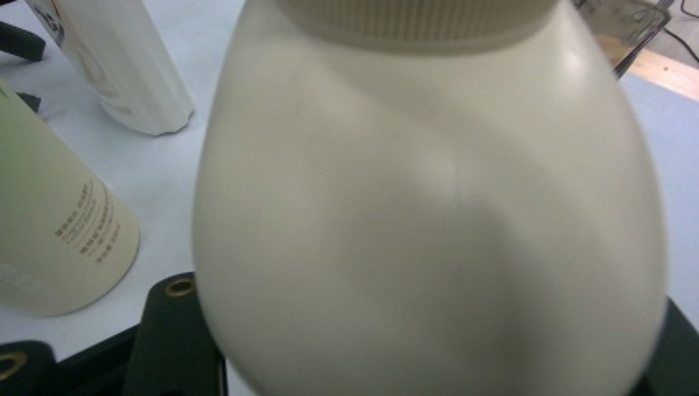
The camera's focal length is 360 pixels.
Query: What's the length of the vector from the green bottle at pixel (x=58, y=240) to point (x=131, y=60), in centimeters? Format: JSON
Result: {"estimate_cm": 12.3}
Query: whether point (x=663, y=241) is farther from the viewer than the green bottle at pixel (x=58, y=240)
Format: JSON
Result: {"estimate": true}
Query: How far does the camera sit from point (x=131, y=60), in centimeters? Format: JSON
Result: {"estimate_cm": 22.7}
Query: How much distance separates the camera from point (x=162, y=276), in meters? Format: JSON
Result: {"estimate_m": 0.217}
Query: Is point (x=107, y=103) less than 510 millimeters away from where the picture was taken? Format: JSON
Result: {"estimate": true}
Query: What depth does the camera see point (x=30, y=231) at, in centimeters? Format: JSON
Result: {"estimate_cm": 15.5}
